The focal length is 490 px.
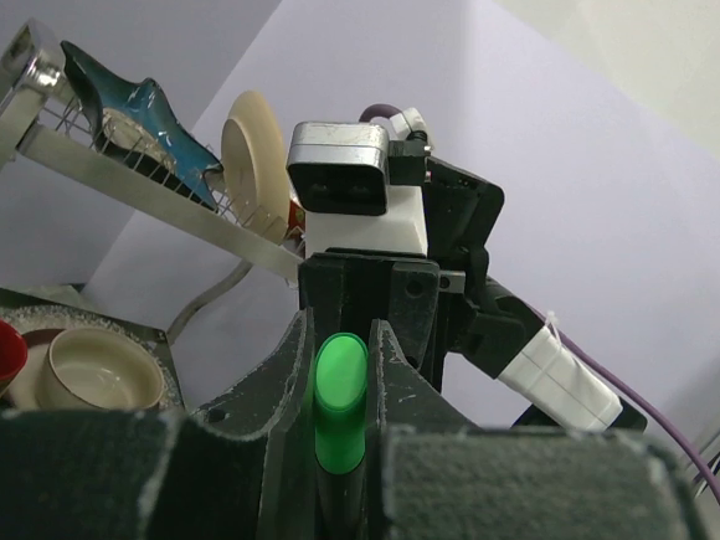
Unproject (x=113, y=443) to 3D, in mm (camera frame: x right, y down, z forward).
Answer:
(-18, 12, 35)

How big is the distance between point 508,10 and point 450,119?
19.2 cm

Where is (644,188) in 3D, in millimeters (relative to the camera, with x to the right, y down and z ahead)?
(430, -123, 718)

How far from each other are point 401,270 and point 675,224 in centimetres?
68.8

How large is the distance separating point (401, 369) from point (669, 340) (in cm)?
77.5

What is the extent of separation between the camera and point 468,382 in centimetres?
77.9

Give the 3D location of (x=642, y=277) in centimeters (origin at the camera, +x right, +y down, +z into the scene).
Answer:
(43.0, 1.1, 72.5)

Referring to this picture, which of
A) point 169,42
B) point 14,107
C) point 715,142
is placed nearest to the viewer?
point 14,107

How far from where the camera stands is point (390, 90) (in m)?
0.808

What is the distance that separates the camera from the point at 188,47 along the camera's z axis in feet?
2.647

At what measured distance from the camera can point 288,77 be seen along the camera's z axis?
86.4 centimetres

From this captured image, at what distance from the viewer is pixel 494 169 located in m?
0.765

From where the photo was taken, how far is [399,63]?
80.9 centimetres

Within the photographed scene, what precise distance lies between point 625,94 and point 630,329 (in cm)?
35.6

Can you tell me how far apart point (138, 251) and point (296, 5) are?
1.784 feet

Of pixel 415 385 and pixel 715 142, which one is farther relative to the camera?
pixel 715 142

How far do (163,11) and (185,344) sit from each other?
563 millimetres

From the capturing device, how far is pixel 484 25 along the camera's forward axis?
772mm

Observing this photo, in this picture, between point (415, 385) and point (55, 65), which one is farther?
point (55, 65)

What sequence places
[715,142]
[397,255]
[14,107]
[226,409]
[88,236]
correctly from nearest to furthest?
1. [226,409]
2. [397,255]
3. [14,107]
4. [715,142]
5. [88,236]

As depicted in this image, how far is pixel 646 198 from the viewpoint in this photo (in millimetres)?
718

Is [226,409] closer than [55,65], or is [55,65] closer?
[226,409]

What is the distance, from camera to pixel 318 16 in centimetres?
84.8
